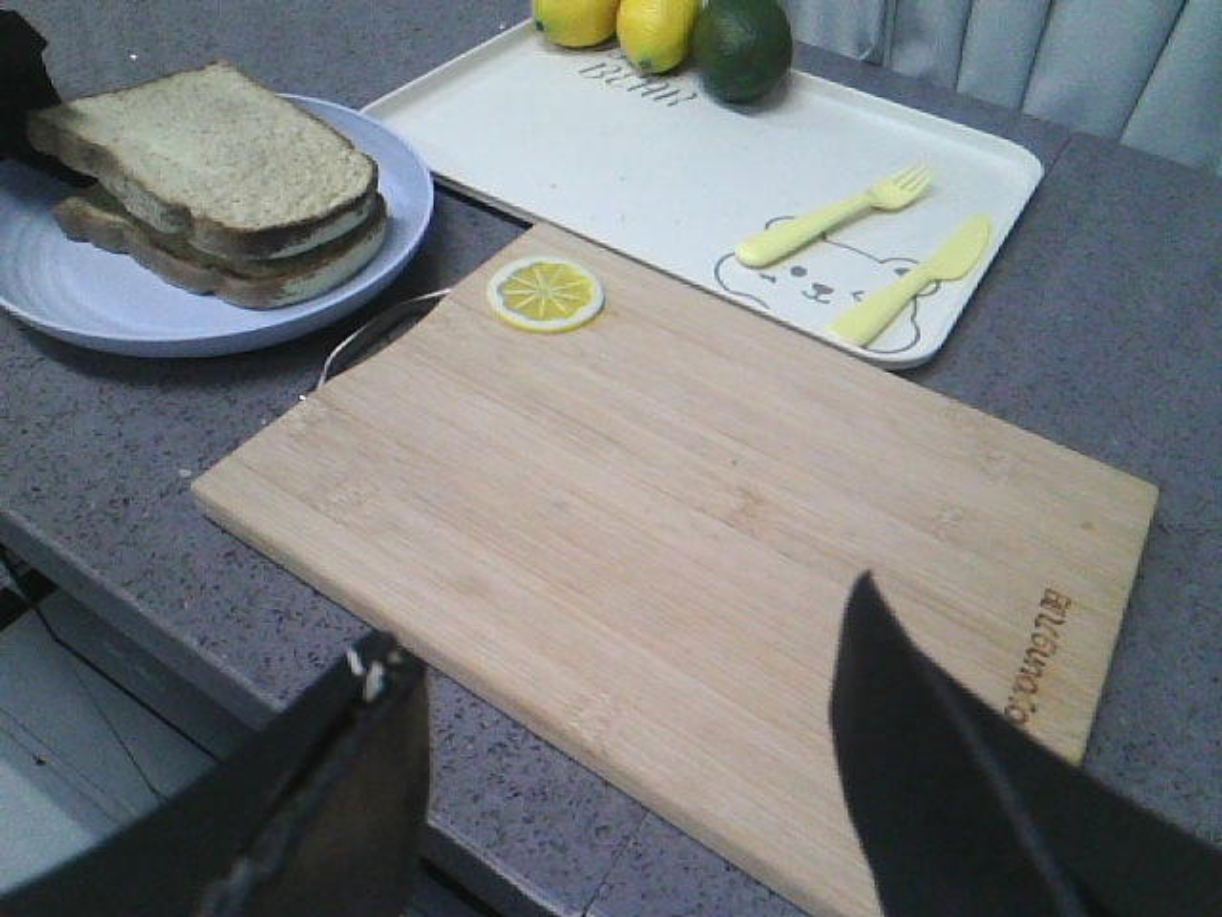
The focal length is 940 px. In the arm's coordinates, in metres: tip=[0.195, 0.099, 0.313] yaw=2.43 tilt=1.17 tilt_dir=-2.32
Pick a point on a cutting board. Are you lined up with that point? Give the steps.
Cutting board: at (667, 497)
Spot straight below the gripper: below the picture
Offset right in the picture ≈ 0.032 m
Offset up in the picture ≈ 0.198 m
Picture right, in the arm's axes = (cos(yaw), sin(yaw)) = (cos(2.43), sin(2.43)) = (-0.757, 0.653)
Picture up, in the arm's axes = (-sin(yaw), cos(yaw)) = (-0.653, -0.757)
Move = offset right · picture right + offset up · picture up = 0.032 · (-0.757, 0.653) + 0.198 · (-0.653, -0.757) = (-0.154, -0.129) m
Target = tip + move = (0.195, 0.099) + (-0.154, -0.129) = (0.041, -0.030) m
Length of the move = √((-0.154)² + (-0.129)²) = 0.201 m
Lined up (within 0.02 m)? 0.201 ≥ 0.02, so no
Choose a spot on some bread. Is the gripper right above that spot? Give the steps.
Bread: at (209, 144)
Spot straight below the gripper: below the picture
Offset right in the picture ≈ -0.190 m
Offset up in the picture ≈ 0.375 m
Picture right, in the arm's axes = (cos(yaw), sin(yaw)) = (cos(2.43), sin(2.43)) = (-0.757, 0.653)
Picture up, in the arm's axes = (-sin(yaw), cos(yaw)) = (-0.653, -0.757)
Move = offset right · picture right + offset up · picture up = -0.190 · (-0.757, 0.653) + 0.375 · (-0.653, -0.757) = (-0.101, -0.408) m
Target = tip + move = (0.195, 0.099) + (-0.101, -0.408) = (0.094, -0.309) m
Length of the move = √((-0.101)² + (-0.408)²) = 0.420 m
Lined up (within 0.02 m)? 0.420 ≥ 0.02, so no
